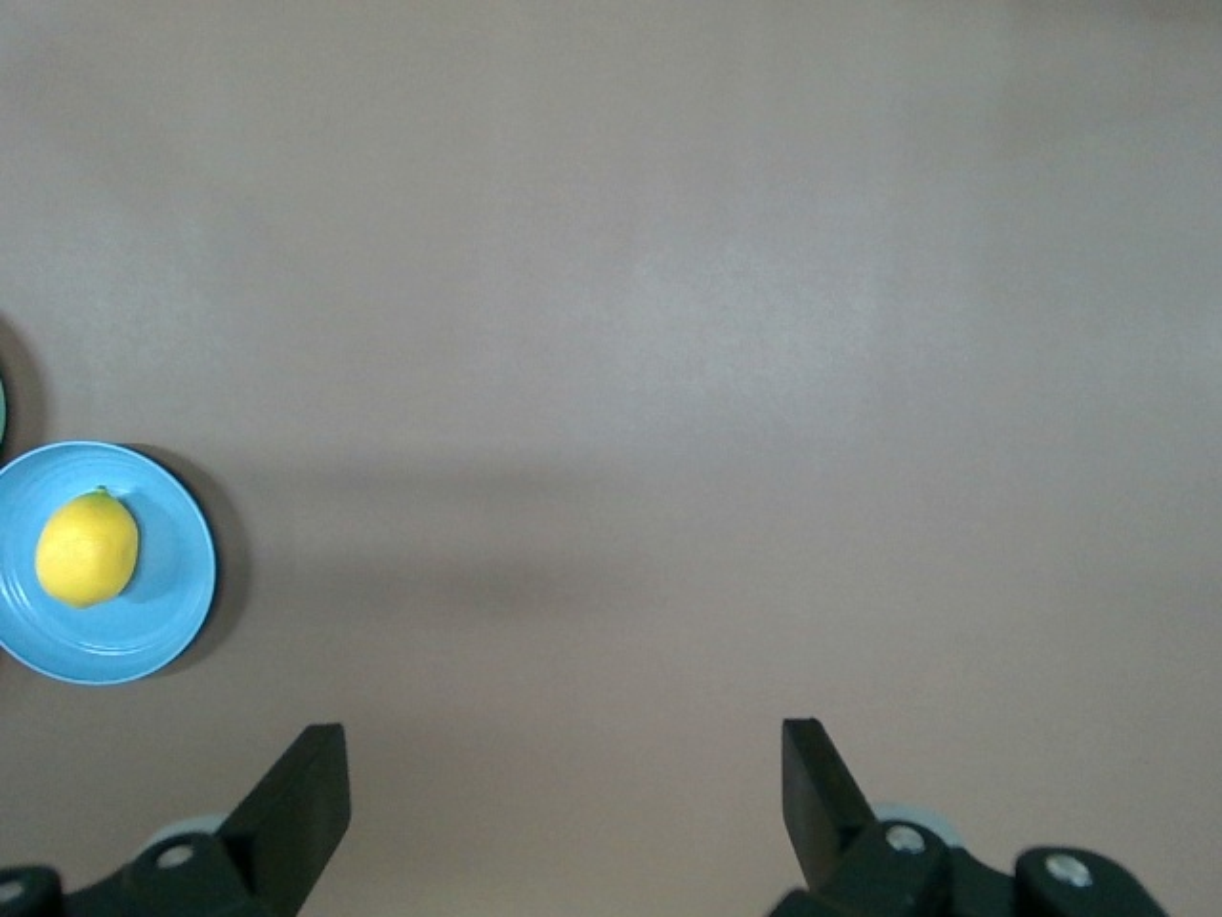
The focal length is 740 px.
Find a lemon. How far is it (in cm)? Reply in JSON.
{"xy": [86, 549], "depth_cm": 54.9}
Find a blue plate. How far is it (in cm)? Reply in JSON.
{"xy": [174, 574], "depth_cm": 60.8}
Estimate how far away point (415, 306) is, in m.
0.594
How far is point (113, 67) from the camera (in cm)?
57.6
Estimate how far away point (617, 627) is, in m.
0.619
